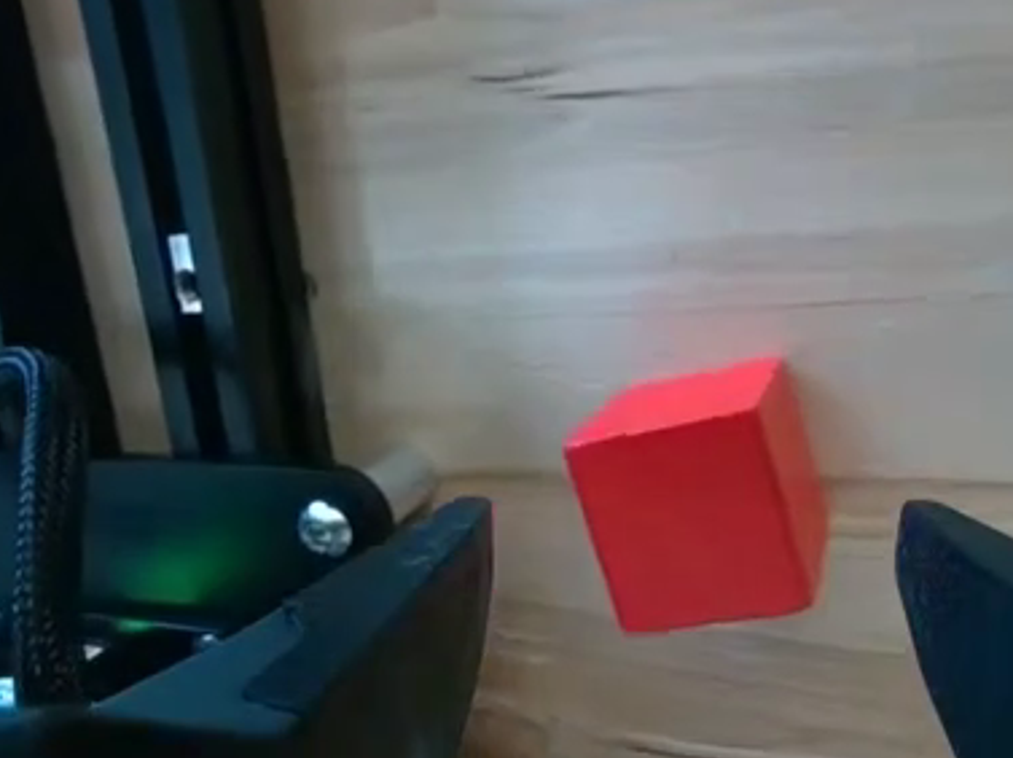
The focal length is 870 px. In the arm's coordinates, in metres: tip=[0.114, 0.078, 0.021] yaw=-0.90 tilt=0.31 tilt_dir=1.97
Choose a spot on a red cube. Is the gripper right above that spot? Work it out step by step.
Red cube: pixel (699, 498)
Where the gripper would land: (730, 510)
Offset right in the image: about -0.004 m
Offset up in the image: about 0.001 m
Image right, in the arm's axes = (cos(yaw), sin(yaw)) = (cos(-0.90), sin(-0.90)) = (0.622, -0.783)
Image up, in the arm's axes = (-sin(yaw), cos(yaw)) = (0.783, 0.622)
Move = offset right * image right + offset up * image up = -0.004 * (0.622, -0.783) + 0.001 * (0.783, 0.622) = (-0.002, 0.004) m
New position = tip + move = (0.114, 0.078) + (-0.002, 0.004) = (0.112, 0.082) m
Length of the move = sqrt((-0.002)^2 + 0.004^2) = 0.004 m
Lined up (within 0.02 m)? 0.004 < 0.02, so yes
